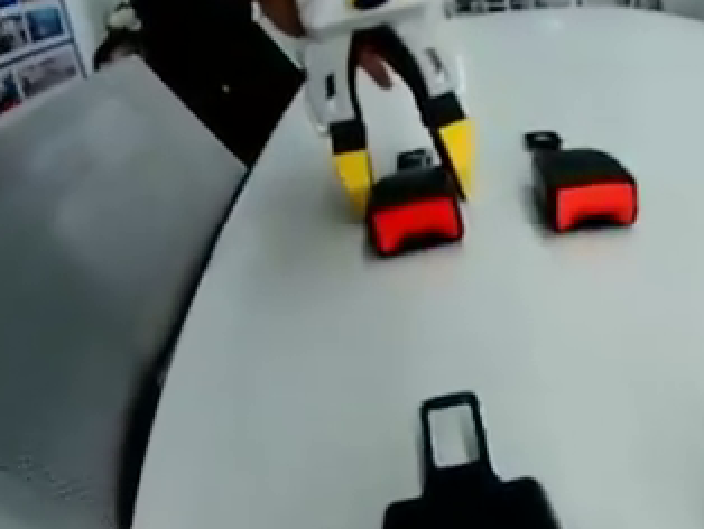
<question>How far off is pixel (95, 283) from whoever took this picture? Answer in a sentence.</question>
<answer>The range from the camera to pixel (95, 283) is 10.9 inches.</answer>
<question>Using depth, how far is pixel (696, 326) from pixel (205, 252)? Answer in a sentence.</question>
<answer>The distance of pixel (696, 326) from pixel (205, 252) is about 13.7 inches.</answer>
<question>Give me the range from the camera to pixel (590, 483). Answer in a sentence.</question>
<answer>The range from the camera to pixel (590, 483) is 4.8 inches.</answer>
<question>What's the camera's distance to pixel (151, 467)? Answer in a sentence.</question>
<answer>In this image, the depth of pixel (151, 467) is roughly 7.6 inches.</answer>
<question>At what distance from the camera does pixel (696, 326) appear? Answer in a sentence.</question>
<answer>Along the camera's viewing axis, pixel (696, 326) is 6.2 inches out.</answer>
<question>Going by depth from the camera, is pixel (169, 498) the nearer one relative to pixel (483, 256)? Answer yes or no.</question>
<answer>Yes.</answer>
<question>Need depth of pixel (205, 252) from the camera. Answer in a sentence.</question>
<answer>Looking through the camera, pixel (205, 252) is about 15.1 inches away.</answer>
